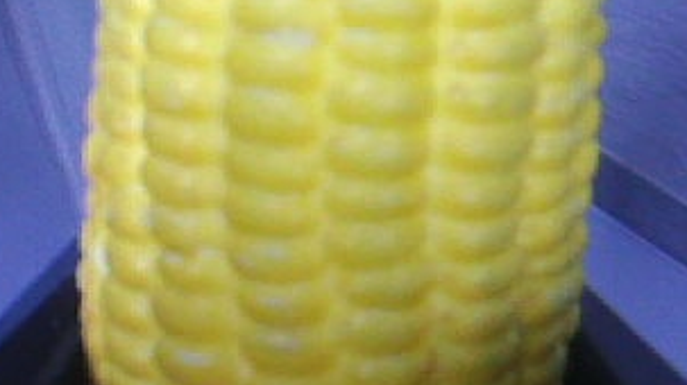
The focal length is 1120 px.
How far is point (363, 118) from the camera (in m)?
0.087
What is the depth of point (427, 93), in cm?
8.8
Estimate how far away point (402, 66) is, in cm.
8.7
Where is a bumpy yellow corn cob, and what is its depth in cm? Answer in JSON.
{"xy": [345, 112], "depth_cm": 8.7}
